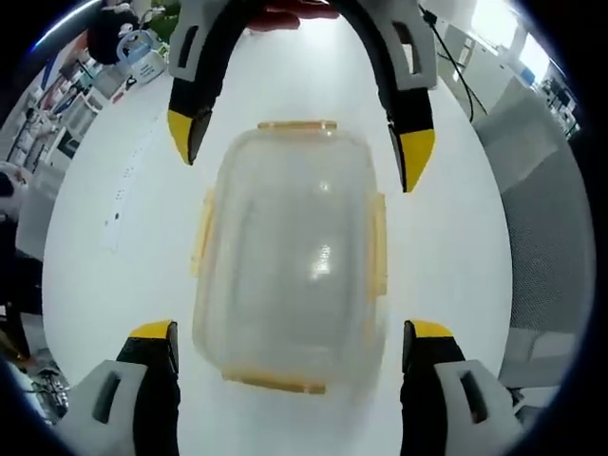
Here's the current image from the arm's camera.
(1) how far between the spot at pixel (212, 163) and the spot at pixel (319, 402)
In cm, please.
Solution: 29.6
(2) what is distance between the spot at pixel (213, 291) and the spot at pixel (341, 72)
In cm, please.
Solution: 38.5
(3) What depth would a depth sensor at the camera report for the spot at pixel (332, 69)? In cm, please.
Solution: 27.4
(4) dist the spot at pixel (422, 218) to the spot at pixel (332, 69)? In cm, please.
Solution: 30.0
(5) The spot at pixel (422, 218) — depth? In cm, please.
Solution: 18.3
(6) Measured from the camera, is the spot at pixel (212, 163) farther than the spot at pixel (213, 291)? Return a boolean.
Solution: true
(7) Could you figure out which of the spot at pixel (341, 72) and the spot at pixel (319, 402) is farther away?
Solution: spot at pixel (341, 72)
